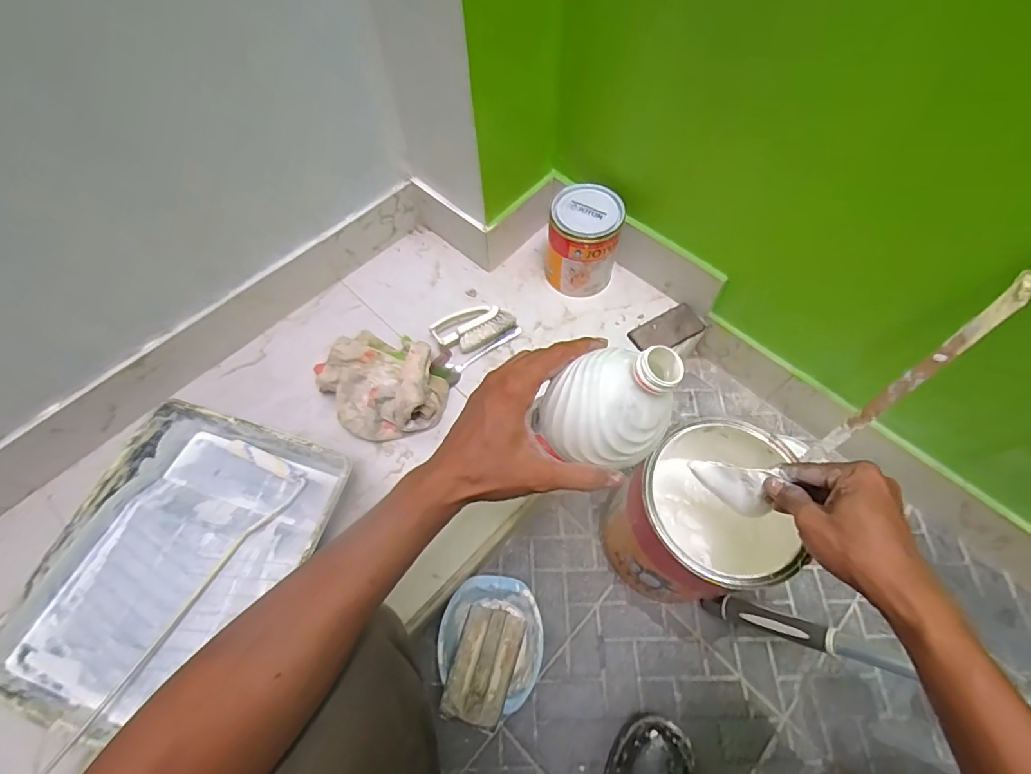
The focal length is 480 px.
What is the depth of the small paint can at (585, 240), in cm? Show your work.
Edges: (594, 183), (567, 295)
Physical size parallel to the image plane ≈ 18.2 cm
Apparent size = √((594 − 567)² + (295 − 183)²) = 115 px
Depth = focal length × physical size / apparent size = 480 × 18.2 / 115 = 76.0 cm
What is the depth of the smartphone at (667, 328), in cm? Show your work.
Edges: (638, 350), (700, 317)
Physical size parallel to the image plane ≈ 11.0 cm
Apparent size = √((700 − 638)² + (350 − 317)²) = 70 px
Depth = focal length × physical size / apparent size = 480 × 11.0 / 70 = 75.4 cm
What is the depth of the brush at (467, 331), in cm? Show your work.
Edges: (439, 346), (508, 311)
Physical size parallel to the image plane ≈ 12.0 cm
Apparent size = √((508 − 439)² + (346 − 311)²) = 77 px
Depth = focal length × physical size / apparent size = 480 × 12.0 / 77 = 74.8 cm
